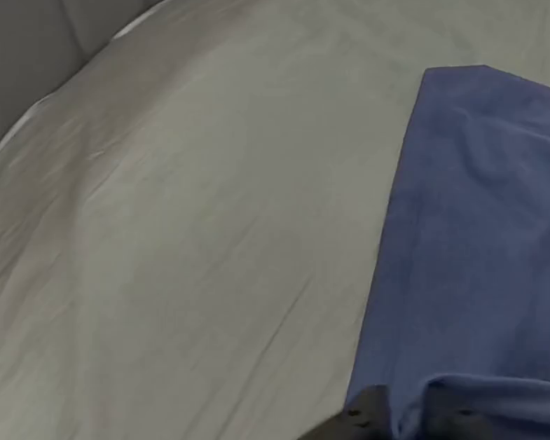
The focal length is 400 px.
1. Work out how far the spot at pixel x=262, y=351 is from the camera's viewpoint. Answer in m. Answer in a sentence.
Its depth is about 0.191 m.
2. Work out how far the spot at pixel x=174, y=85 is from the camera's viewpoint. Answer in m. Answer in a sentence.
Its depth is about 0.372 m.
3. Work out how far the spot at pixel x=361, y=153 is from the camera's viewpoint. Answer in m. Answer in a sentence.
Its depth is about 0.257 m.
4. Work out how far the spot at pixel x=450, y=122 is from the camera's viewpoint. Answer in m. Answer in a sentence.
Its depth is about 0.257 m.
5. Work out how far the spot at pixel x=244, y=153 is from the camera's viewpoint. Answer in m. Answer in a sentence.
Its depth is about 0.283 m.
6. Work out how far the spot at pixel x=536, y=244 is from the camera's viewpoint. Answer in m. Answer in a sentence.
Its depth is about 0.182 m.
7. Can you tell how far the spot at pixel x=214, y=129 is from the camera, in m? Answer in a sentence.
I'd estimate 0.309 m.
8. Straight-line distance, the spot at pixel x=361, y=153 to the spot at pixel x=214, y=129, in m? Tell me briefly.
roughly 0.121 m
